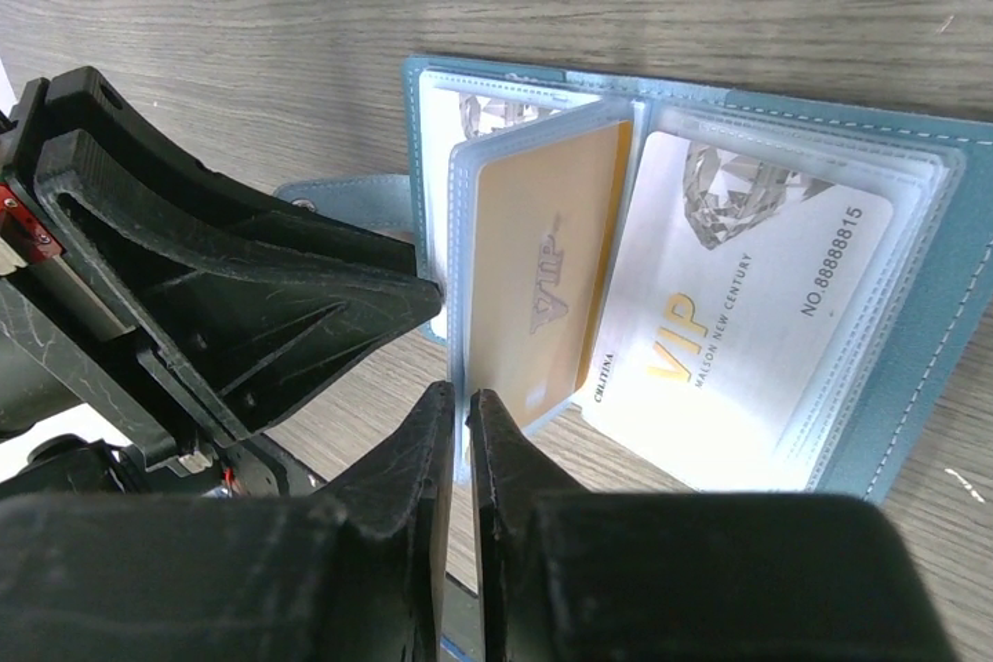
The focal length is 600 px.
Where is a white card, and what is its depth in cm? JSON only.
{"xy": [752, 237], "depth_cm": 13.5}
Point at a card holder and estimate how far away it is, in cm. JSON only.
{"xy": [829, 217], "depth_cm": 12.4}
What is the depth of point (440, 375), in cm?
25.4
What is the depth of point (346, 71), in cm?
21.5
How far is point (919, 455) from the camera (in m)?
0.140
